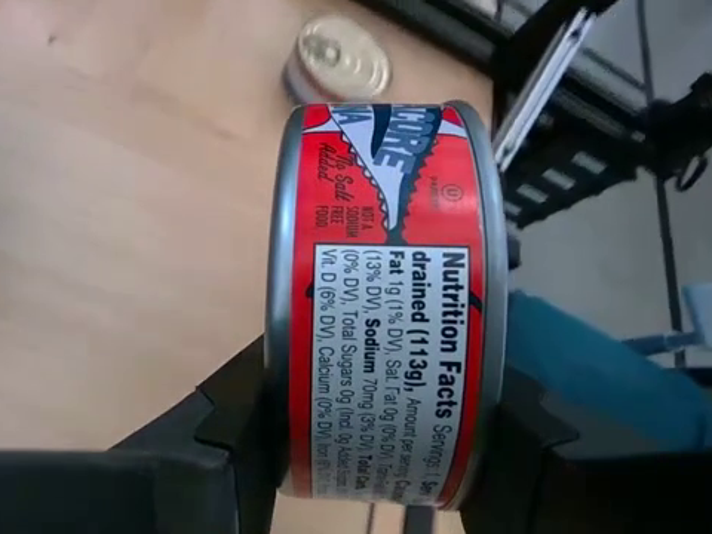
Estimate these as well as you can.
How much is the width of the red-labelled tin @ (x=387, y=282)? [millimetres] 36 mm
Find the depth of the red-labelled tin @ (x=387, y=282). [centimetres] 7.2 cm
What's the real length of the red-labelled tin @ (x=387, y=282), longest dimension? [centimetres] 6.9 cm
